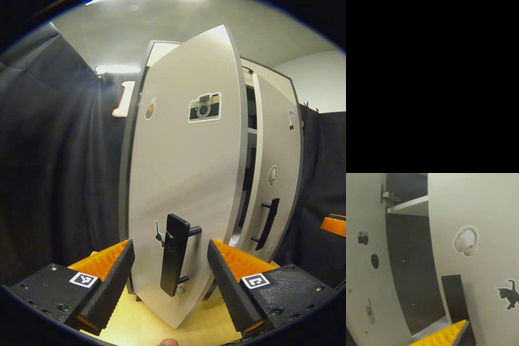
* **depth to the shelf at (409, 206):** 503 mm.
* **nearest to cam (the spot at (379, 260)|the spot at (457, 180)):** The spot at (457, 180).
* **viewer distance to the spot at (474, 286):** 329 mm.
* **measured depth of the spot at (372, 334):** 458 mm.
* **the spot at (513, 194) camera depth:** 268 mm.
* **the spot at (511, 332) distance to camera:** 310 mm.
